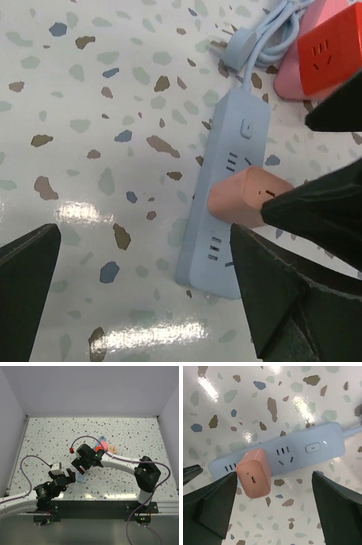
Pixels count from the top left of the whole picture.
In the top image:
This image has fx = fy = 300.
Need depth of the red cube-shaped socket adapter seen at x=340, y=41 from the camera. Approx. 0.242 m.
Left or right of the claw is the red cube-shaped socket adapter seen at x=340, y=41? Right.
